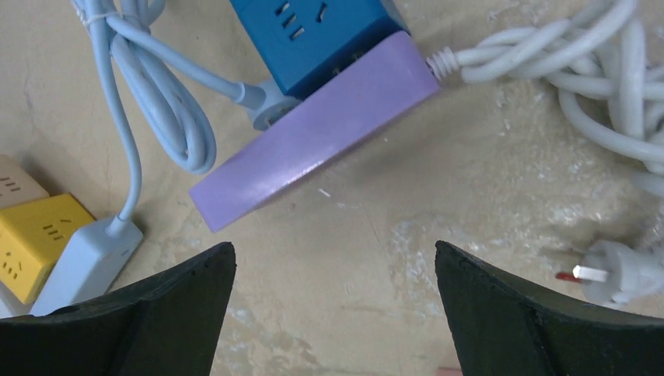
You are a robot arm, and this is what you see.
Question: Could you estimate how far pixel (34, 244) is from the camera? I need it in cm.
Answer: 26.2 cm or so.

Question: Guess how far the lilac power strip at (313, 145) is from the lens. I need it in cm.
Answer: Somewhere near 17.1 cm.

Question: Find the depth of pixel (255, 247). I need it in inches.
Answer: Roughly 10.4 in from the viewpoint.

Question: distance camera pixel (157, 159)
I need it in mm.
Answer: Its depth is about 270 mm.

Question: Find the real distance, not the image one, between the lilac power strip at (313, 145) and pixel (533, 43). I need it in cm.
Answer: approx 10.4 cm

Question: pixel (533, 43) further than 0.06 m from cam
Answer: Yes

